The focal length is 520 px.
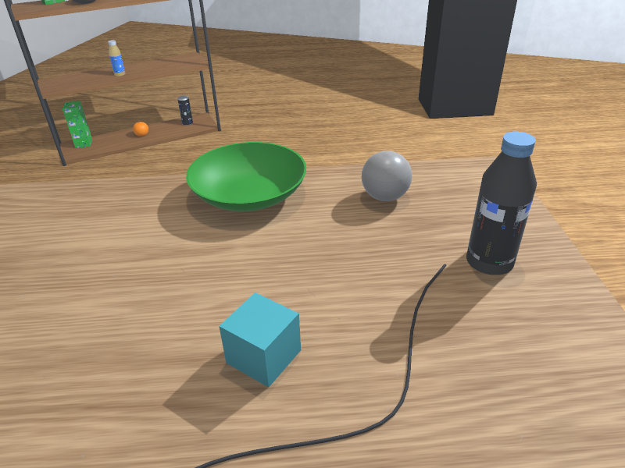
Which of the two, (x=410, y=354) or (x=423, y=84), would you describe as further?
(x=423, y=84)

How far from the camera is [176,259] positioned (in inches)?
24.42

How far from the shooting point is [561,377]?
475 millimetres

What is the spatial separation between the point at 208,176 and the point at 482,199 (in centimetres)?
37.9

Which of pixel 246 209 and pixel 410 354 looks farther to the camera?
pixel 246 209

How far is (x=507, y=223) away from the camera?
0.54 m

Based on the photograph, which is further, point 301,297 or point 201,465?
point 301,297

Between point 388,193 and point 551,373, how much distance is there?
0.29 m

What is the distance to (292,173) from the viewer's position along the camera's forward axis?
0.74m

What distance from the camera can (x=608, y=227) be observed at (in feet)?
6.06

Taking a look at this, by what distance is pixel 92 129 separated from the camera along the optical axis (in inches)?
100.68

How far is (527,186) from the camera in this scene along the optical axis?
52.0 centimetres

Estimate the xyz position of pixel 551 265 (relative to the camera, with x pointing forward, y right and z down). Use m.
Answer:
(0.597, 0.273, 0.036)

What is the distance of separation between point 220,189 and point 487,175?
364 mm

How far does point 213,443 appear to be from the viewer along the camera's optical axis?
1.415 ft

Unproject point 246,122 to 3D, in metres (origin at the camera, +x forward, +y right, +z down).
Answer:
(2.581, -0.326, -0.549)

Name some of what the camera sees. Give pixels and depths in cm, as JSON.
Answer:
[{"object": "bowl", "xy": [246, 175], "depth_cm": 76.0}, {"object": "cube", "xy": [261, 338], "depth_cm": 45.3}, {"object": "ball", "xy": [387, 175], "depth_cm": 66.2}]

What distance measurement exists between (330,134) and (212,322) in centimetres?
201.1
